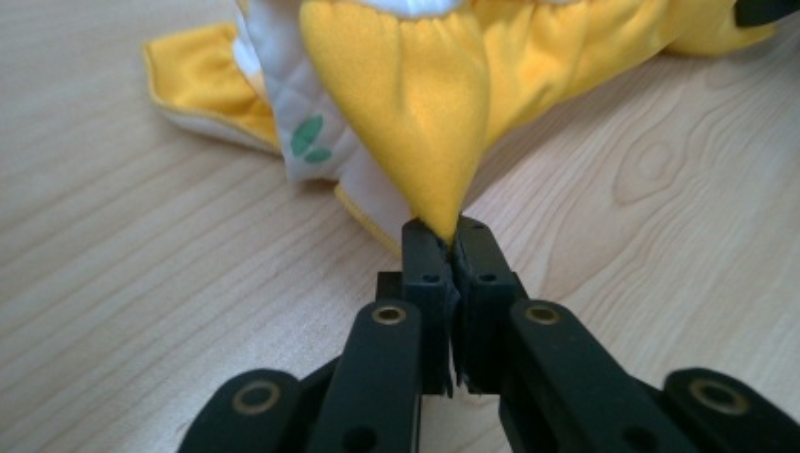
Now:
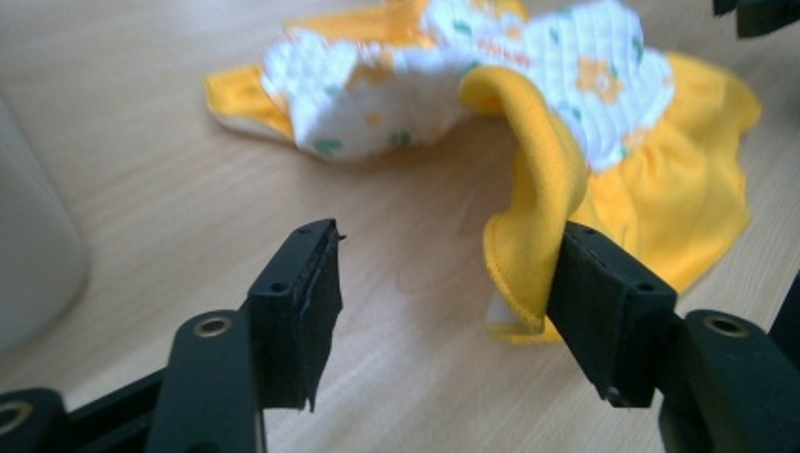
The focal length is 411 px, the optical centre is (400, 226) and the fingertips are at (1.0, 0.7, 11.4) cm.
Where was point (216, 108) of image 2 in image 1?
[164, 98]
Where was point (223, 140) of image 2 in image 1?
[183, 150]
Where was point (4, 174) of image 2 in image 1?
out of view
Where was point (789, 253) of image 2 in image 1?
out of view
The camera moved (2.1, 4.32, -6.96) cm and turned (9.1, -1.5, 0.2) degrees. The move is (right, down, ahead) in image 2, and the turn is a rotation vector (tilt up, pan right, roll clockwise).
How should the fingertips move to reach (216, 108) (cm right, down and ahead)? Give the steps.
Same point in image 1: (164, 98)
Lens distortion: small
Without the rotation = (164, 98) rotated by (-9.1, 1.5, -0.2) degrees = (186, 169)
Disparity in y = 169 - 108 = 61 px
Pixels from centre = 169 - 226 = -57 px
Depth = (focal length × move down - pixels from centre × move ahead) / disparity = (411 × 4.32 - (-57) × (-6.96)) / 61 = (1775.52 - 396.72) / 61 = 1378.8 / 61 = 22.6 cm
Right of the camera = (x - centre x) × depth / focal length = (216 - 400) × 22.6 / 411 = -10.1 cm
Down from the camera = (y - centre y) × depth / focal length = (108 - 226) × 22.6 / 411 = -6.5 cm
From the fingertips = (right, down, depth) - fingertips = (-10.1, -6.5, 22.6) - (1.0, 0.7, 11.4) = (-11.1, -7.2, 11.2) cm
Would the fingertips close on that exact spot? no
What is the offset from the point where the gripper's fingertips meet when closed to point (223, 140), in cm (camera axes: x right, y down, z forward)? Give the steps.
Same point in image 1: (183, 150)
Lens distortion: small
Without the rotation = (183, 150) rotated by (-9.1, 1.5, -0.2) degrees = (200, 217)
Disparity in y = 217 - 140 = 77 px
Pixels from centre = 217 - 226 = -9 px
Depth = (focal length × move down - pixels from centre × move ahead) / disparity = (411 × 4.32 - (-9) × (-6.96)) / 77 = (1775.52 - 62.64) / 77 = 1712.88 / 77 = 22.2 cm
Right of the camera = (x - centre x) × depth / focal length = (223 - 400) × 22.2 / 411 = -9.6 cm
Down from the camera = (y - centre y) × depth / focal length = (140 - 226) × 22.2 / 411 = -4.6 cm
From the fingertips = (right, down, depth) - fingertips = (-9.6, -4.6, 22.2) - (1.0, 0.7, 11.4) = (-10.6, -5.3, 10.8) cm
Would the fingertips close on that exact spot? no
